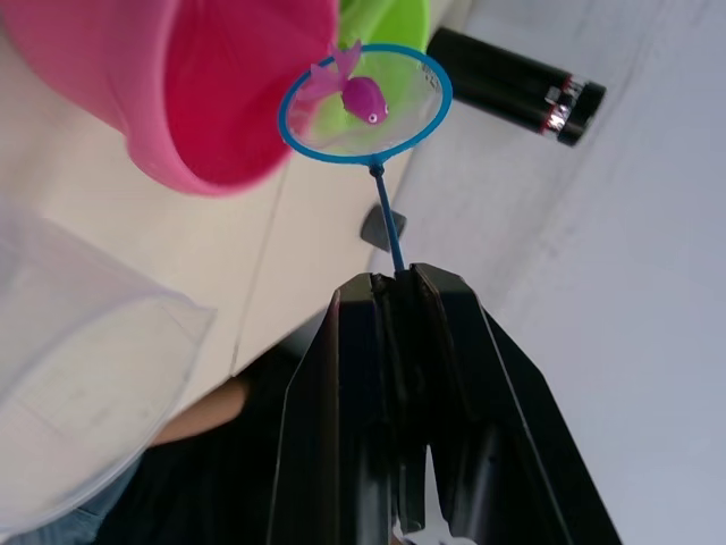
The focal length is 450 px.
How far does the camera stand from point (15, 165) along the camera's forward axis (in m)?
0.174

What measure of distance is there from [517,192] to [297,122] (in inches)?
20.75

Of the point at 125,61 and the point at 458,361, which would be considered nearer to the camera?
the point at 458,361

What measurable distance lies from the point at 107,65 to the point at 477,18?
0.560m

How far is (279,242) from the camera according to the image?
0.417 m

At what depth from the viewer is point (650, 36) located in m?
0.524

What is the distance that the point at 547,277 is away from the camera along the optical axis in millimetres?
670

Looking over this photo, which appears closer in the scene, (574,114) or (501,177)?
(574,114)

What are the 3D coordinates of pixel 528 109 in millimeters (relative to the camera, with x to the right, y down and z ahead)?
(178, -173, 475)

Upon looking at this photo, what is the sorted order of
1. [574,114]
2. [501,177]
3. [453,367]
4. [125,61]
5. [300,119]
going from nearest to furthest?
1. [453,367]
2. [125,61]
3. [300,119]
4. [574,114]
5. [501,177]

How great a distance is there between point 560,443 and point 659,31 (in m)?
0.643

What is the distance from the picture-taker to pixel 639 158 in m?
0.569

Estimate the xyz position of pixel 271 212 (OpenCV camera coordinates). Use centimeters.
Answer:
(-7.8, -4.8, 37.7)

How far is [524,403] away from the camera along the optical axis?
0.061 metres

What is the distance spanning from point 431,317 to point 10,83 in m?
0.180

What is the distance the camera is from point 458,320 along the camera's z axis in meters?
0.068

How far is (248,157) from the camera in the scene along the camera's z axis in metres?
0.186
